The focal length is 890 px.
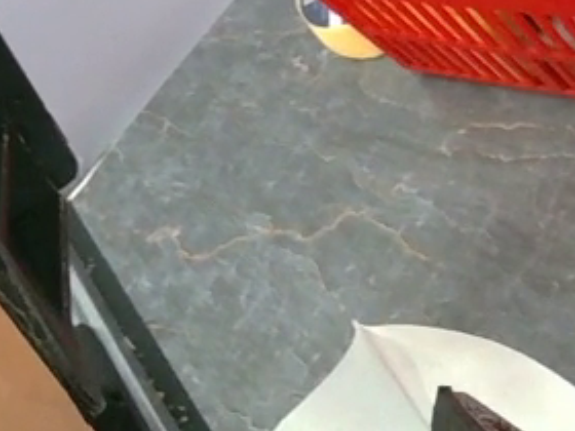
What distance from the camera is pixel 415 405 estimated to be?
0.254m

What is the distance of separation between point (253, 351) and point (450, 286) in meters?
0.148

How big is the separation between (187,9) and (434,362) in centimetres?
65.6

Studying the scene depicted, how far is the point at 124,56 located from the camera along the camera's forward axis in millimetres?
835

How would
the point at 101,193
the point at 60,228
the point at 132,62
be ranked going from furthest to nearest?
the point at 132,62
the point at 101,193
the point at 60,228

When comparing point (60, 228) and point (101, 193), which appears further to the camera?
point (101, 193)

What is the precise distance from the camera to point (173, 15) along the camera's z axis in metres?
0.839

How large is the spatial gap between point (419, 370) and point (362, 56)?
441 millimetres

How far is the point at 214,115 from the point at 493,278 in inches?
12.21

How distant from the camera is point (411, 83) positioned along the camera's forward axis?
0.626 meters

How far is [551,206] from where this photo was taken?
0.516 metres

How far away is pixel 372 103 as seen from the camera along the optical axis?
25.16 inches

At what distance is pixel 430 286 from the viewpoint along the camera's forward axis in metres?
0.540

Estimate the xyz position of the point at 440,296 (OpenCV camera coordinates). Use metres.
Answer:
(0.091, 0.050, 0.532)

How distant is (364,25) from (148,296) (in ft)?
0.879

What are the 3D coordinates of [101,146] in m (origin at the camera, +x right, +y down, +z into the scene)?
(-0.182, -0.066, 0.873)

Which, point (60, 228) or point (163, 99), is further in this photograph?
point (163, 99)

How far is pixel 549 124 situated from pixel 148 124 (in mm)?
374

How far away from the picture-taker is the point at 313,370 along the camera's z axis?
562mm

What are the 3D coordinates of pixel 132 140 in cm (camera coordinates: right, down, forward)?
(-13.8, -6.5, 79.5)

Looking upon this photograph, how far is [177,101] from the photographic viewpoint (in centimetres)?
78.0

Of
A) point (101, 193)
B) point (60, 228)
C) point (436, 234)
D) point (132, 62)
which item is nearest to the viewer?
point (60, 228)
